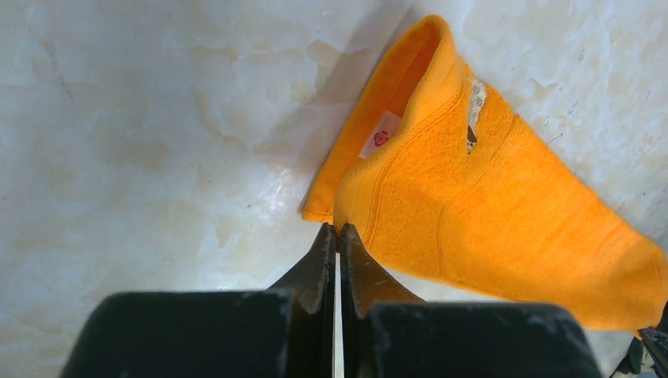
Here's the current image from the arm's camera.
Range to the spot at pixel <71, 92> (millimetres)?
128 millimetres
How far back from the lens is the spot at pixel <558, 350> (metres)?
0.030 metres
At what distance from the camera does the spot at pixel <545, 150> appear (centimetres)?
25.3 centimetres
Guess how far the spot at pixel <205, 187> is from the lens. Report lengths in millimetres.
166 millimetres
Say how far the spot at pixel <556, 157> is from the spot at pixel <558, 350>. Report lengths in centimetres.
27.9 centimetres
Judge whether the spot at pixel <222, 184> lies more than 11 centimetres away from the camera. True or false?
true
